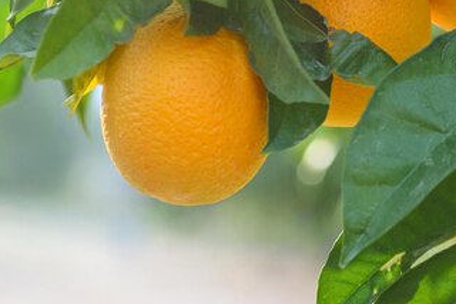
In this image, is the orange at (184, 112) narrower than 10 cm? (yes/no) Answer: Yes.
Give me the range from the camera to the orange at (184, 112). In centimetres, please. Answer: 74.5 cm.
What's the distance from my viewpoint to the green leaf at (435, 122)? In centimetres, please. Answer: 70.2 cm.
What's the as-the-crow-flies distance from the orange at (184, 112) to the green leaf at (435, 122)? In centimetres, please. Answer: 10.9 cm.
